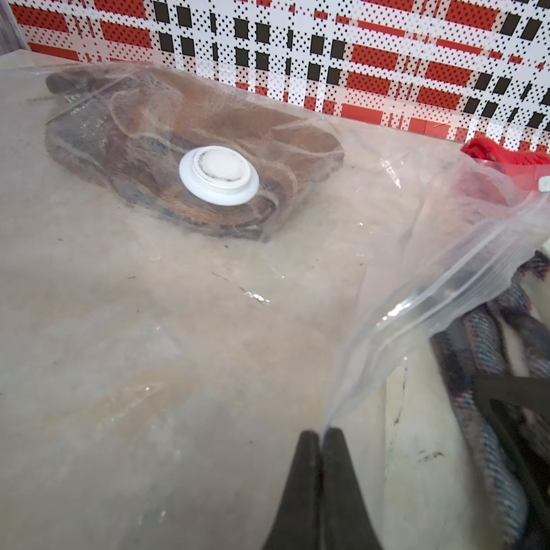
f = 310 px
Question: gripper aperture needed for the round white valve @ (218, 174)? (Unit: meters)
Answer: approximately 0.061 meters

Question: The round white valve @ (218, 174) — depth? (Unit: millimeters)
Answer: approximately 242 millimeters

